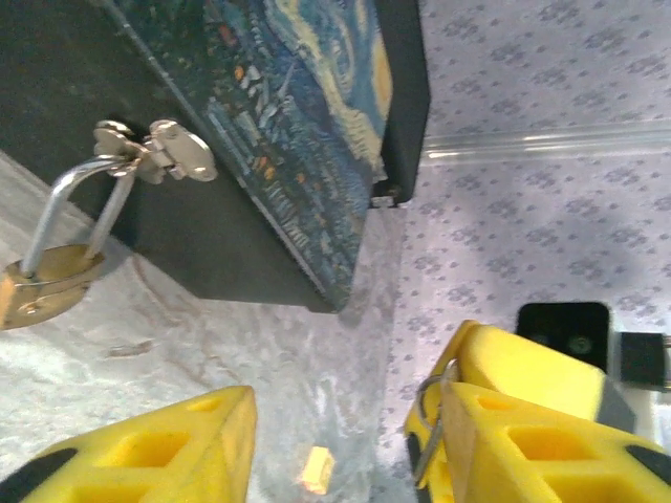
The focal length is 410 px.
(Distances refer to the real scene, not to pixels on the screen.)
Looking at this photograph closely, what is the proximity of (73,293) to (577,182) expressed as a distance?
0.797 m

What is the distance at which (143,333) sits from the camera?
0.195 meters

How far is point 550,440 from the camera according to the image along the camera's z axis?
0.070 meters

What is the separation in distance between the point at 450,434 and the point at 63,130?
0.131m

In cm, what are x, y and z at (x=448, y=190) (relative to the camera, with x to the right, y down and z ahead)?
(21.3, -12.3, 81.4)

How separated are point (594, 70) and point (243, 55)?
2.289 ft

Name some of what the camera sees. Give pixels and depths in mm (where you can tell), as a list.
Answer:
- small tan block (317, 467): 370 mm
- small brass padlock (42, 288): 129 mm
- Starry Night box (305, 116): 161 mm
- thin metal ring (430, 414)

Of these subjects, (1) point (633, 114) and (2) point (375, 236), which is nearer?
(2) point (375, 236)

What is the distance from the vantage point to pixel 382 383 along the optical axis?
592mm

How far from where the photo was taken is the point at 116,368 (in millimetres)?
182

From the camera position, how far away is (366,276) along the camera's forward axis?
51.4 cm

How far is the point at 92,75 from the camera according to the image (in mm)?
96

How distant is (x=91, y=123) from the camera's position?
11.2 cm

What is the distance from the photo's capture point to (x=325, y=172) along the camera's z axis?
179 millimetres

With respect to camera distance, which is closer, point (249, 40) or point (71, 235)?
point (249, 40)

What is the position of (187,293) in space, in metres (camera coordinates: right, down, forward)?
(-0.083, 0.023, 0.222)

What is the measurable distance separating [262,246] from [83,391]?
0.098m

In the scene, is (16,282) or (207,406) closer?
(207,406)
